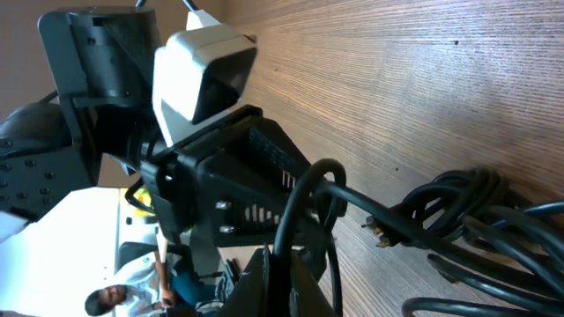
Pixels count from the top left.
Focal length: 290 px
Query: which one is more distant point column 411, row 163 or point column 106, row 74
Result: point column 411, row 163
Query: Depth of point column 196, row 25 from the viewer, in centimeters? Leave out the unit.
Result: 15.8
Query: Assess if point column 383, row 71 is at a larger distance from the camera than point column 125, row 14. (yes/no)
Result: Yes.
